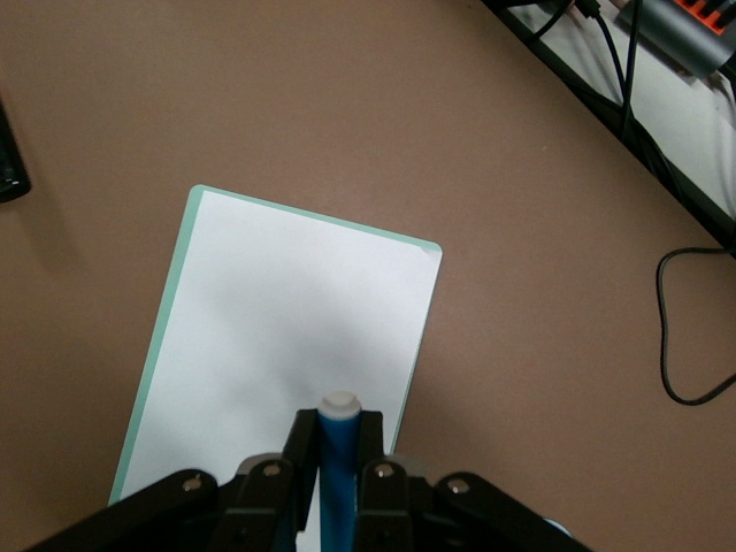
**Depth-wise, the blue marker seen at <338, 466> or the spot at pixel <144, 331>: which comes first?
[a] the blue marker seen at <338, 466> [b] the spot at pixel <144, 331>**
a

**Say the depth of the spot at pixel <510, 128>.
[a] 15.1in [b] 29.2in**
a

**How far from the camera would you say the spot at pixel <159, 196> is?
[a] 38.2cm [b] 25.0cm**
a

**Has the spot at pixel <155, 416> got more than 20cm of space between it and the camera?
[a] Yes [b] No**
a

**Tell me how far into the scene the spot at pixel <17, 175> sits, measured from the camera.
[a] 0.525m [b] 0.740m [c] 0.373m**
c

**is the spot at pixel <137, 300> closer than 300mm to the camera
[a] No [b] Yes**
a

